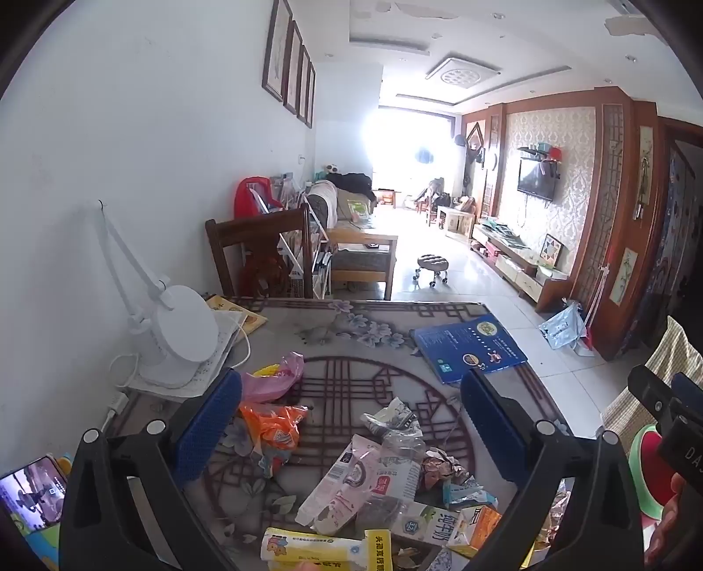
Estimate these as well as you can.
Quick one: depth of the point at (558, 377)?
1.45 meters.

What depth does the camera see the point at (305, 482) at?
0.31 meters.

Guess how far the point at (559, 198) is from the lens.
2.17 meters.

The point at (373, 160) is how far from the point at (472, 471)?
3.82 meters.

